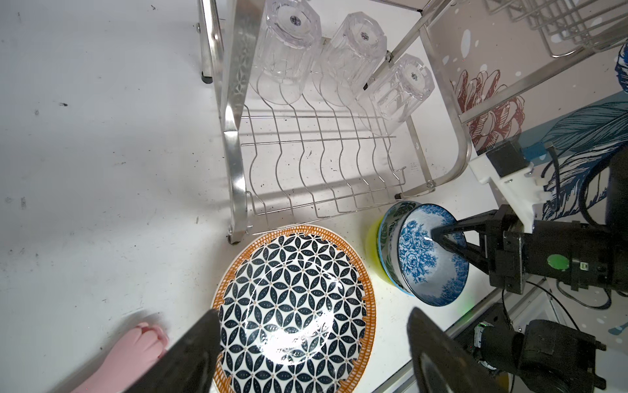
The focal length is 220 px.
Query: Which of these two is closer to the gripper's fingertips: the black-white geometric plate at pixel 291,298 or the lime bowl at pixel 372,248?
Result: the black-white geometric plate
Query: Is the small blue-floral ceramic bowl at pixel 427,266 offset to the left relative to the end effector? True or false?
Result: false
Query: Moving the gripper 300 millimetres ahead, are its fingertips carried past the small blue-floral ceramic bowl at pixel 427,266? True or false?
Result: true
